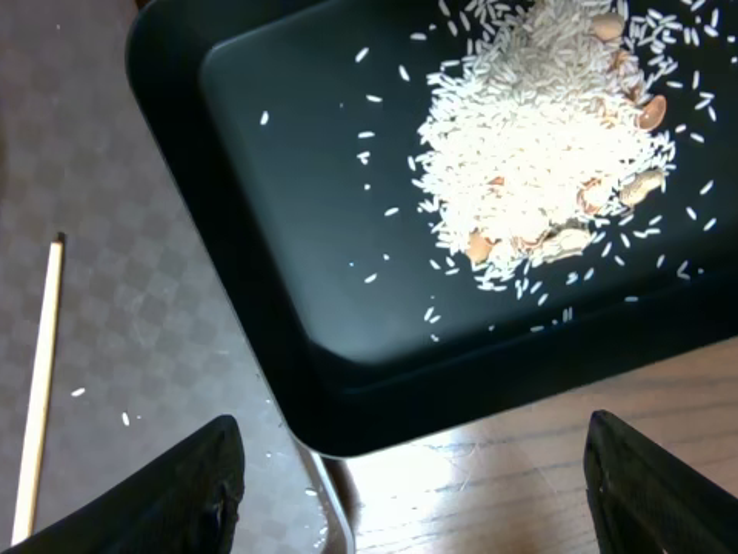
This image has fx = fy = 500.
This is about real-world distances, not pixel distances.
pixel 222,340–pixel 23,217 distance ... 10.2 cm.
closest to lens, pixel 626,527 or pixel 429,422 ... Pixel 626,527.
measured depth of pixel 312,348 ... 24.0 cm.
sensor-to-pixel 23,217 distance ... 23.2 cm.
